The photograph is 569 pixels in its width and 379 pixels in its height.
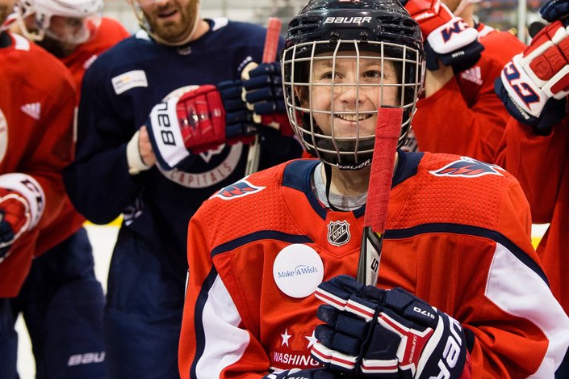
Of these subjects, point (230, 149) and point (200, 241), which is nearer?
point (200, 241)

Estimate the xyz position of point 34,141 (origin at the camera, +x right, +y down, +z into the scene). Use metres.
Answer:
(-0.69, -0.13, 2.80)

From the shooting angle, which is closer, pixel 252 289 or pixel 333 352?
pixel 333 352

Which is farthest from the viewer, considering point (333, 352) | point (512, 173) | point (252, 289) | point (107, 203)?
point (107, 203)

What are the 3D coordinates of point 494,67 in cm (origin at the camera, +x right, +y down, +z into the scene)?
(50, -29, 230)

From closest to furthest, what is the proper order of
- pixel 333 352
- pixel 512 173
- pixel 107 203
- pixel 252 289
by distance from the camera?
pixel 333 352 → pixel 252 289 → pixel 512 173 → pixel 107 203

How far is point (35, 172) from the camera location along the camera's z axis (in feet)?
9.19

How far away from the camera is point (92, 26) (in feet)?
12.1

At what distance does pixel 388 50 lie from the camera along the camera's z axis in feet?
4.54

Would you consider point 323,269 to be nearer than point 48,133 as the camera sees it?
Yes

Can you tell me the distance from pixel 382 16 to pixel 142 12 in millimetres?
1309

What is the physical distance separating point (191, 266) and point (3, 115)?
4.49 feet

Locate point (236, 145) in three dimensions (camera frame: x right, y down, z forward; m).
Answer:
(-0.12, -0.11, 2.51)

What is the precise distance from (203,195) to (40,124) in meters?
0.57

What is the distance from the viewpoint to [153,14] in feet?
8.31

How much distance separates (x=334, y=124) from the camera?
1378mm

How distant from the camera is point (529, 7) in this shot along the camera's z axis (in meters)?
6.28

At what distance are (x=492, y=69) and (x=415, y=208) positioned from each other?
102cm

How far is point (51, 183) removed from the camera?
9.17 ft

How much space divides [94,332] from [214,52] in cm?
104

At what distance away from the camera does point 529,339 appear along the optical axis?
134 centimetres

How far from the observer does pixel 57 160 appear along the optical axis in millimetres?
2812

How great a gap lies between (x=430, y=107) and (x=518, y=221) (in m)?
0.84
